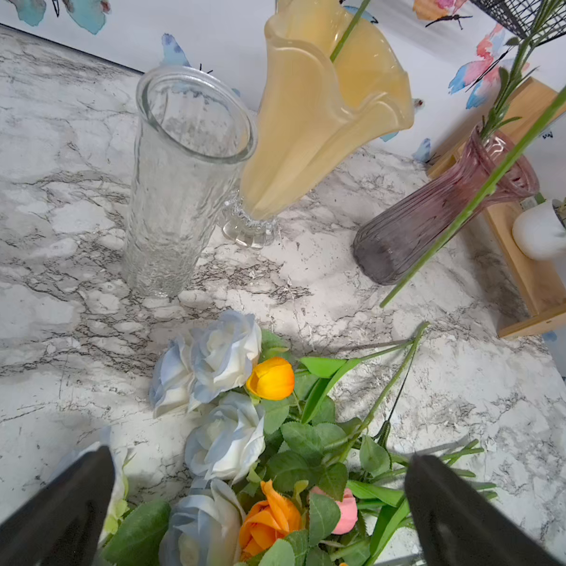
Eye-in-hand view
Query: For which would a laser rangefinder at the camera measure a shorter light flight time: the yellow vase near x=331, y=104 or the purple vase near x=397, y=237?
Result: the yellow vase
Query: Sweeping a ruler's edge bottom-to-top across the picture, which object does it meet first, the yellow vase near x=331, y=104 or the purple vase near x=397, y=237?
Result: the purple vase
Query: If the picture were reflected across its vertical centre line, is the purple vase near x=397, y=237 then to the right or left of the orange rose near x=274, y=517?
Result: left
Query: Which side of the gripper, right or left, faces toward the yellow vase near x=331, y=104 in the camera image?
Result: right
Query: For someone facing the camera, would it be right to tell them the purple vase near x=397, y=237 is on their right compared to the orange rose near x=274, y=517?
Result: no
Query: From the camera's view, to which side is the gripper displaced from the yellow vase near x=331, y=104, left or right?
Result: left
